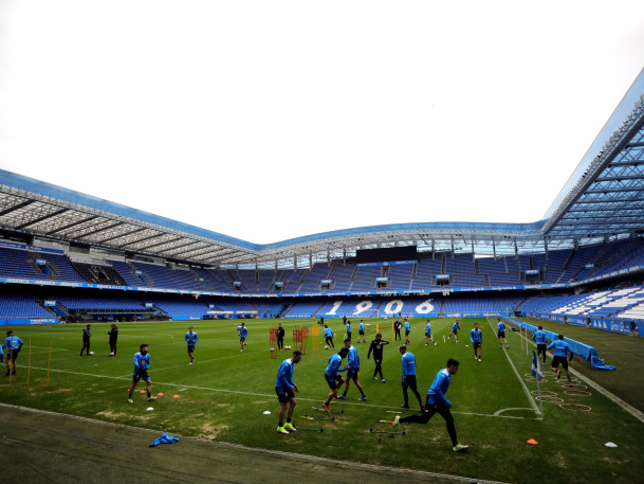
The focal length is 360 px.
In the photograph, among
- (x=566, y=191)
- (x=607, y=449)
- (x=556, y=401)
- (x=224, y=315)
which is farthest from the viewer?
(x=224, y=315)

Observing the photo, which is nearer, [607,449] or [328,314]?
[607,449]

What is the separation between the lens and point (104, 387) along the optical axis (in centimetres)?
1286

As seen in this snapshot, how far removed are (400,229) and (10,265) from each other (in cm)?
6067

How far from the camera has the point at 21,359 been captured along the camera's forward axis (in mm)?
18807

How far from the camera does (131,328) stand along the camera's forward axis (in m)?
41.8

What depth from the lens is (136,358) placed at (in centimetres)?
1100

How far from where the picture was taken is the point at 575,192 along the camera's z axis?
3474cm

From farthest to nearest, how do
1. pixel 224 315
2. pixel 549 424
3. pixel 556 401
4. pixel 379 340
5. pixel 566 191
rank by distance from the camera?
1. pixel 224 315
2. pixel 566 191
3. pixel 379 340
4. pixel 556 401
5. pixel 549 424

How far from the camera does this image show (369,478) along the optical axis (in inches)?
239

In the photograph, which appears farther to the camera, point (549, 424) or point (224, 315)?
point (224, 315)

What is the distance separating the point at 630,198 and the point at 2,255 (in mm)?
77295

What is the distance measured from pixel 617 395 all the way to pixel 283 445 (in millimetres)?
10615

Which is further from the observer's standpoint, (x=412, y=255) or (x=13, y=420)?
(x=412, y=255)

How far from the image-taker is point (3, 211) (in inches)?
1675

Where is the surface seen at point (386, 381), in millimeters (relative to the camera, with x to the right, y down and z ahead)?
(2473, 5370, 13936)

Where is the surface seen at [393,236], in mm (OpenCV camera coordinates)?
(14043, -1018, 70989)

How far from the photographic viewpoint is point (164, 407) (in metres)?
10.4

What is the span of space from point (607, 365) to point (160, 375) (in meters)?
18.9

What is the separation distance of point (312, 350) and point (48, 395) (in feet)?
47.6

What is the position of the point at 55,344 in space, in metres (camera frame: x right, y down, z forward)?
(-18.64, 7.18, 25.05)

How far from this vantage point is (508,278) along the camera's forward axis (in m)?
69.8

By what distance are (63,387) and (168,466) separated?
9.00 m
